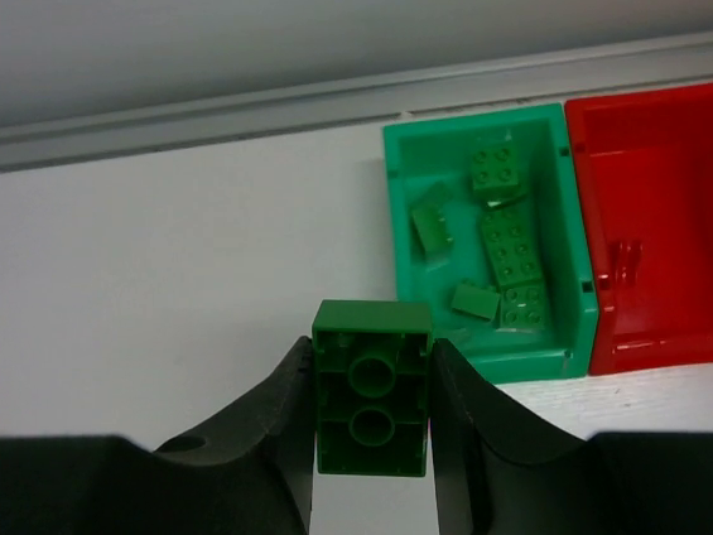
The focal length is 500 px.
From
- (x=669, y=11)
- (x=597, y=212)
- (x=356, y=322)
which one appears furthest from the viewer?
(x=669, y=11)

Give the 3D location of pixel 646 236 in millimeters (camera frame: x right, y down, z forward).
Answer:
(225, -24, 372)

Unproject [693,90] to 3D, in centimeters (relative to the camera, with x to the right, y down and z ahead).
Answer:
(22.5, -11.9, 31.8)

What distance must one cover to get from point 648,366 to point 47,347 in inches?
19.07

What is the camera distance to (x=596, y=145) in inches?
14.82

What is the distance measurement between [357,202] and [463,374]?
1.064ft

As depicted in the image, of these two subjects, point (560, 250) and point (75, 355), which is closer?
point (560, 250)

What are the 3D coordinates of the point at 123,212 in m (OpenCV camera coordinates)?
(-0.212, -0.050, 0.460)

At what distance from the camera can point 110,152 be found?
0.48m

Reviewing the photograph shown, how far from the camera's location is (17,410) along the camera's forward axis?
43.7cm

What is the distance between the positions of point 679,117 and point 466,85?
0.18 metres

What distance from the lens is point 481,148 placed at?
0.37m

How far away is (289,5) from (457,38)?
145 mm

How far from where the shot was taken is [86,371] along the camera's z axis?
17.08 inches

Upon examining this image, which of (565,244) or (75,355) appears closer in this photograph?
(565,244)

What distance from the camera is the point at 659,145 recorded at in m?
0.38

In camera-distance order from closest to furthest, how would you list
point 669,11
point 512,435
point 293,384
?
point 512,435
point 293,384
point 669,11

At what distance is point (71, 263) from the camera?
0.46m

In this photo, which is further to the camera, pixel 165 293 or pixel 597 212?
pixel 165 293

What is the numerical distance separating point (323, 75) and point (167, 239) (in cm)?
20.7

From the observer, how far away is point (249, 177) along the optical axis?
0.45 m

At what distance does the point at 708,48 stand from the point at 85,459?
1.786ft

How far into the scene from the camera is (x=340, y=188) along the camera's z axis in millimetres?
428
